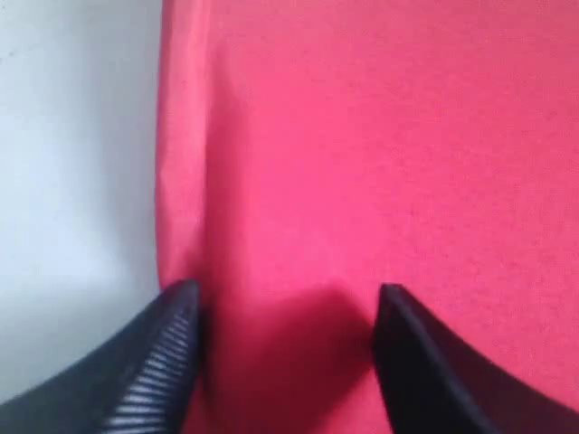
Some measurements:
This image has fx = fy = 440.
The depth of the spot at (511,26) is 0.159 m.
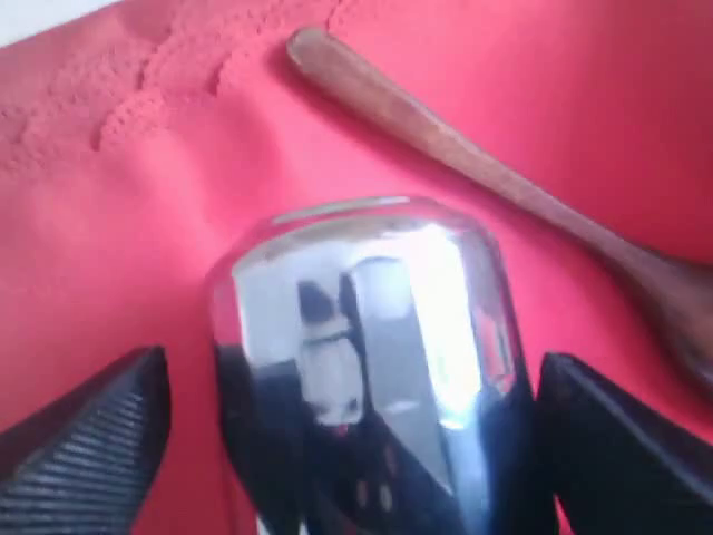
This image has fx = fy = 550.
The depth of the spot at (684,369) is 0.152 m.
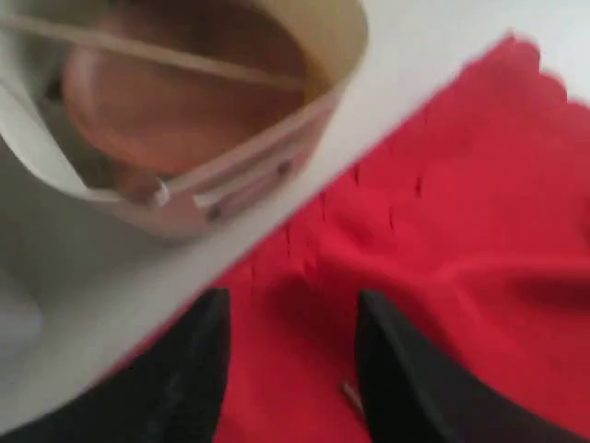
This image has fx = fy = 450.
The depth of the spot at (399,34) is 0.399 m.
